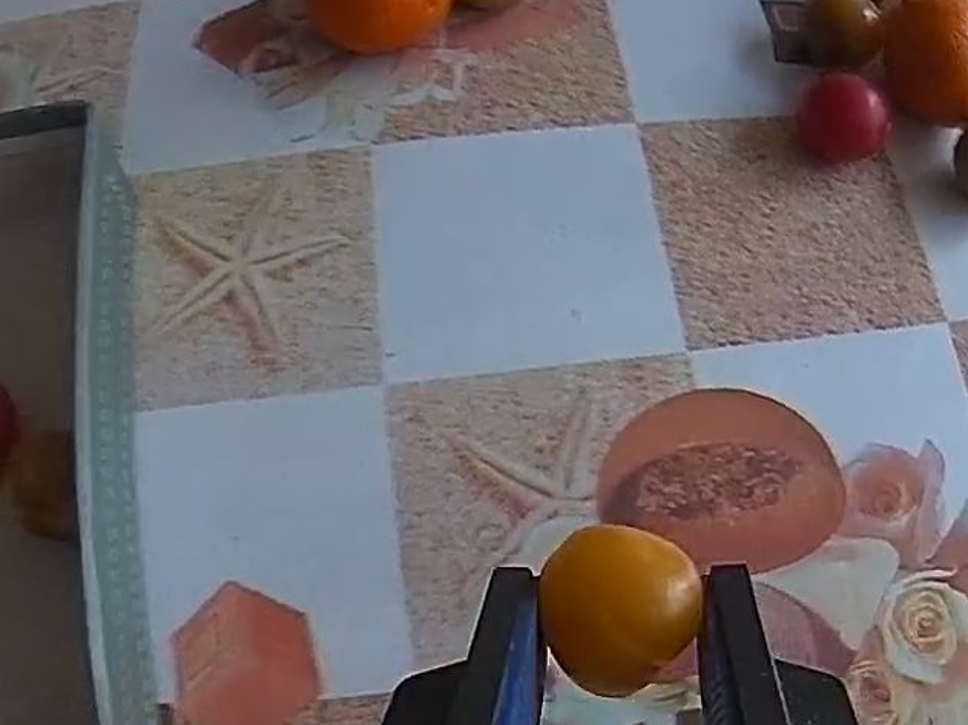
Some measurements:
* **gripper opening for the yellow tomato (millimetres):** 21
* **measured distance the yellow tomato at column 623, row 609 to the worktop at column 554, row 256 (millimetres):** 117
